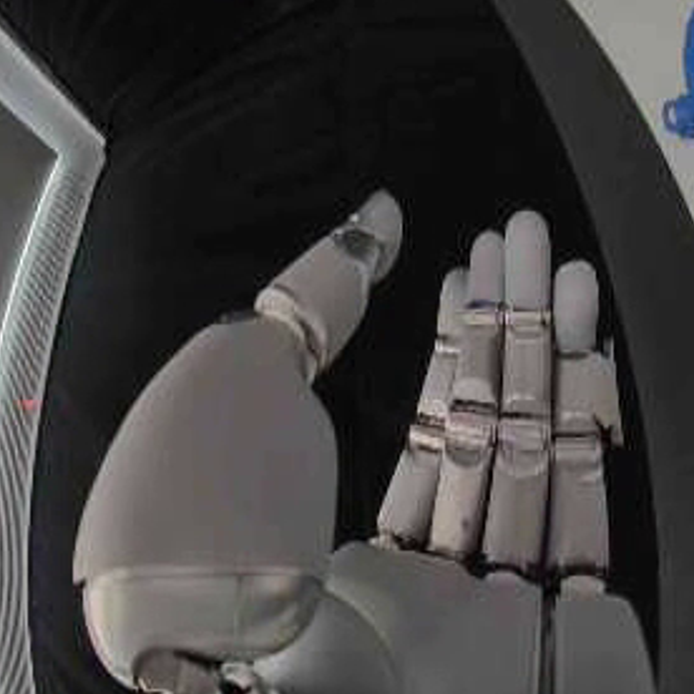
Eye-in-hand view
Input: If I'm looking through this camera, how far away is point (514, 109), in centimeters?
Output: about 64.9 cm
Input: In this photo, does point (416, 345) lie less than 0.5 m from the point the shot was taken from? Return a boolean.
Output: false
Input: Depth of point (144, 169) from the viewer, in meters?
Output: about 1.160 m
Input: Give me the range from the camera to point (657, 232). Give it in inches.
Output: about 7.3 in
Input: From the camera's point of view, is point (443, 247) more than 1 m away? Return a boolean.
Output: false
